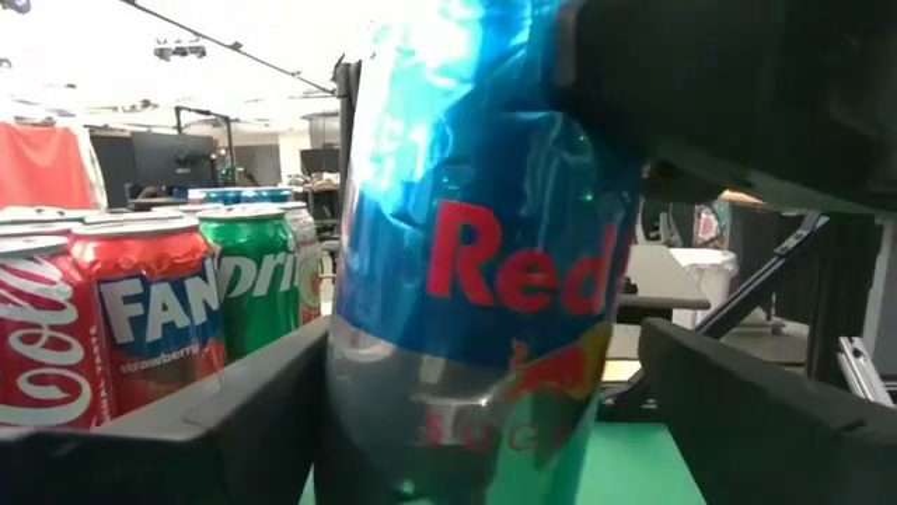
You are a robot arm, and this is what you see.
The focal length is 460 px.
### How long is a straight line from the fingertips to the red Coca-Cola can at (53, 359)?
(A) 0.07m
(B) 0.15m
(B)

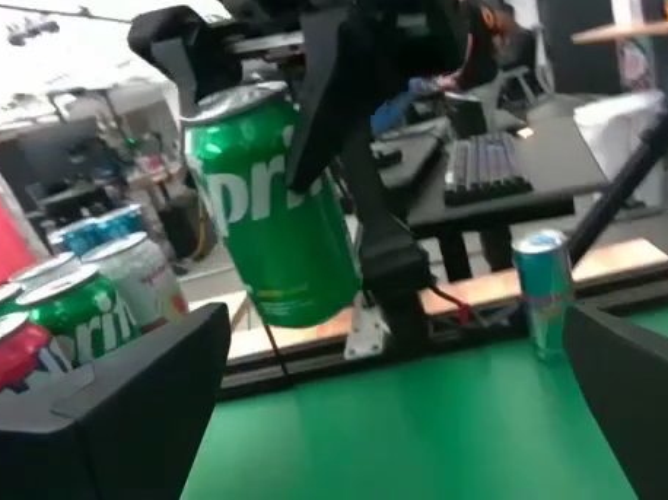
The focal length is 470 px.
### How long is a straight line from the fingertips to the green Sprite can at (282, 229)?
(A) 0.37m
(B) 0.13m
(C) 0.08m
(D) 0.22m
(B)

